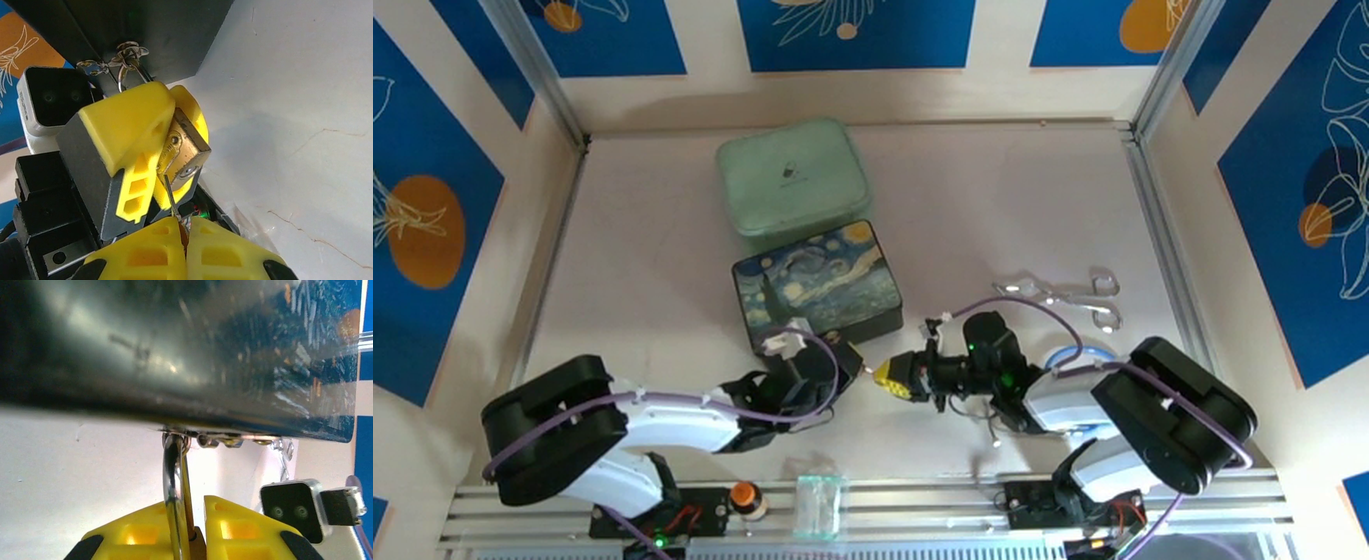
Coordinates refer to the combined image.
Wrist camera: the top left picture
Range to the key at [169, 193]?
Looks like 0.113 metres.
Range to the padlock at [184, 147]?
Looks like 0.102 metres.
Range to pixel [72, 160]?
Looks like 0.120 metres.
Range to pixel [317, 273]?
Looks like 0.157 metres.
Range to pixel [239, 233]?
Looks like 0.289 metres.
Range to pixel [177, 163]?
Looks like 0.105 metres.
